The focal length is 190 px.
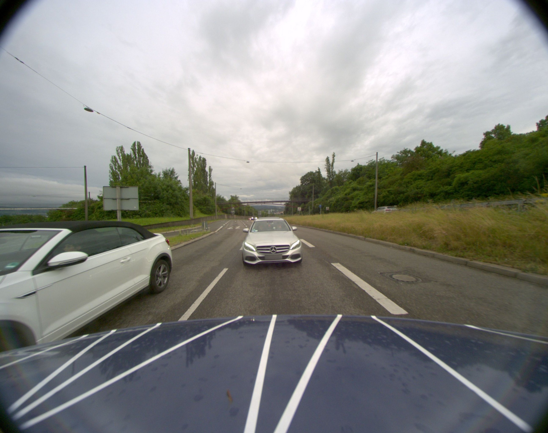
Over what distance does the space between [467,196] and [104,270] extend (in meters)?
31.5

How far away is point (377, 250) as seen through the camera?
8.21m

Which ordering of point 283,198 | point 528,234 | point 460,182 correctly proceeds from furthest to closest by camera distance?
point 283,198 → point 460,182 → point 528,234

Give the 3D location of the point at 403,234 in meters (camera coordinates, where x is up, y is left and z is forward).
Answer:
(-0.69, -5.75, 8.59)

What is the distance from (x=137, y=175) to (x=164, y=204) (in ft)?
28.7

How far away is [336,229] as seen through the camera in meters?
15.1

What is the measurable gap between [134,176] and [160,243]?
32.3 m

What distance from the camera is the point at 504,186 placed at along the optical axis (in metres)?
19.1

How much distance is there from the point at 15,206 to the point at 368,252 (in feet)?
289

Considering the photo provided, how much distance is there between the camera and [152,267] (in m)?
3.73

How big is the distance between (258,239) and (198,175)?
7383cm

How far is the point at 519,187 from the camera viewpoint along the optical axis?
17.8 m

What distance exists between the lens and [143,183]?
95.4ft

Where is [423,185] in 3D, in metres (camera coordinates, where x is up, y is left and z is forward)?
(4.98, -22.04, 28.58)

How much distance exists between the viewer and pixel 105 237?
298 centimetres

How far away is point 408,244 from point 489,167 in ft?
81.9

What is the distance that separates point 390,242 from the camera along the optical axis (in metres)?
8.95

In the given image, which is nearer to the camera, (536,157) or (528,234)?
(528,234)

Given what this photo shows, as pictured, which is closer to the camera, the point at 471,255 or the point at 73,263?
the point at 73,263

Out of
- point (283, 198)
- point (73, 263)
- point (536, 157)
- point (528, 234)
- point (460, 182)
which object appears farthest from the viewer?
point (283, 198)

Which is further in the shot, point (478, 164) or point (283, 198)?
point (283, 198)

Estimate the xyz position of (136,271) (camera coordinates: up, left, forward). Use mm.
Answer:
(-891, 2352, 3268)

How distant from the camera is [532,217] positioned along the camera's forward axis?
18.4ft
